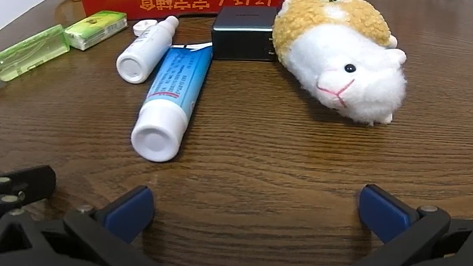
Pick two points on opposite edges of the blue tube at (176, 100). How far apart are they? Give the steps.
Actual size ≈ 3.0 cm
Edges: (148, 90), (194, 107)
Size in the image = √((194 - 148)² + (107 - 90)²) = 49 px
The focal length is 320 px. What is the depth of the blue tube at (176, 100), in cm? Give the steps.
Distance = focal length × actual size / size in the image = 320 × 3.0 / 49 = 19.6 cm
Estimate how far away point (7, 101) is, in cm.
22.7
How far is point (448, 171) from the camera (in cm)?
16.9
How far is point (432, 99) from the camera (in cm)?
22.7
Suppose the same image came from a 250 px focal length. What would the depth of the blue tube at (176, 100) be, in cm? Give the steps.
Distance = focal length × actual size / size in the image = 250 × 3.0 / 49 = 15.3 cm
